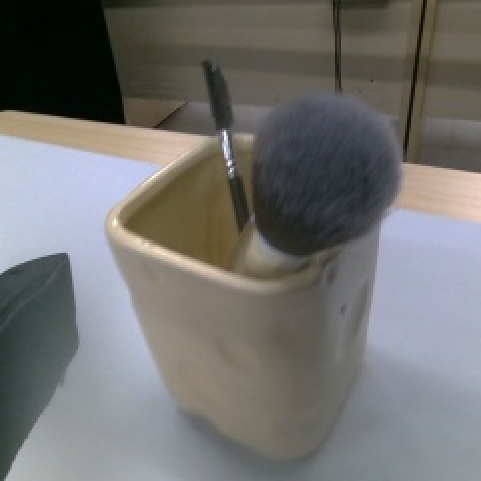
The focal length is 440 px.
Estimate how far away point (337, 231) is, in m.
0.091
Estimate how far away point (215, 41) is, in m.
1.465
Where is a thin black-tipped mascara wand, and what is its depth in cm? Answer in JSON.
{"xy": [223, 125], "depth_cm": 18.7}
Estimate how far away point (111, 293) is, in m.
0.281
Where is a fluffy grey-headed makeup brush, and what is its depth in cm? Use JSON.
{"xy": [325, 175], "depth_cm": 8.7}
